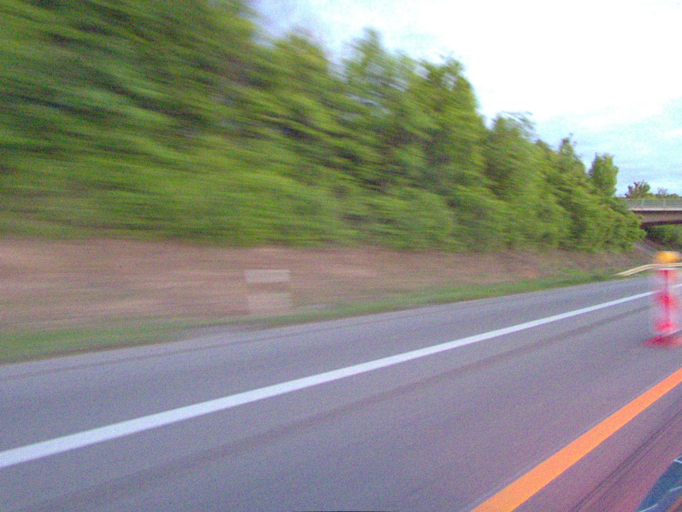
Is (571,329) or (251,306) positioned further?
(251,306)

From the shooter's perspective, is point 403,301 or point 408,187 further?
point 408,187

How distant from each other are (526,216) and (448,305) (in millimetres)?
17329

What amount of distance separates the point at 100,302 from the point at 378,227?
1141 cm

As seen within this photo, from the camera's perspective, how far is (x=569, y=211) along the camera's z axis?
32967mm

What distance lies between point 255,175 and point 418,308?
713 cm

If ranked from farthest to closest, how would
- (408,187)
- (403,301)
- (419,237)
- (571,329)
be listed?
(408,187), (419,237), (403,301), (571,329)

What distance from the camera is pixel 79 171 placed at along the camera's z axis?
11.5 m

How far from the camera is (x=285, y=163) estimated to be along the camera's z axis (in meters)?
16.3

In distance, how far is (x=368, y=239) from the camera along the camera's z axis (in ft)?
59.7

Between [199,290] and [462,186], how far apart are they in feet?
48.9

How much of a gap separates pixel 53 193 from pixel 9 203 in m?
1.34

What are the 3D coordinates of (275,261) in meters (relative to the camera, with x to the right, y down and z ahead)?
(-2.16, 0.17, 14.16)

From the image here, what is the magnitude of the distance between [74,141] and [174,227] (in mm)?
3245

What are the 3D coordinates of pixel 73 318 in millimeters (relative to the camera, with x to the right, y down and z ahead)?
(-5403, 1212, 8662)

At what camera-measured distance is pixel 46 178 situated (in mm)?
11900

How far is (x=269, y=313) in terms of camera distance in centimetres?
1075

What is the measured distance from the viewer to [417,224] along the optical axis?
19.5 meters

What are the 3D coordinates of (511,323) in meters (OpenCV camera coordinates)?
(3.59, 1.37, 8.84)

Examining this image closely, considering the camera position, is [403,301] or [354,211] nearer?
[403,301]

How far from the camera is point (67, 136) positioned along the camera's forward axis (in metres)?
11.7

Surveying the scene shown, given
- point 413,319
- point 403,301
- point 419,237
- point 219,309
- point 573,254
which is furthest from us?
point 573,254

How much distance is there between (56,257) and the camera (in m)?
10.2
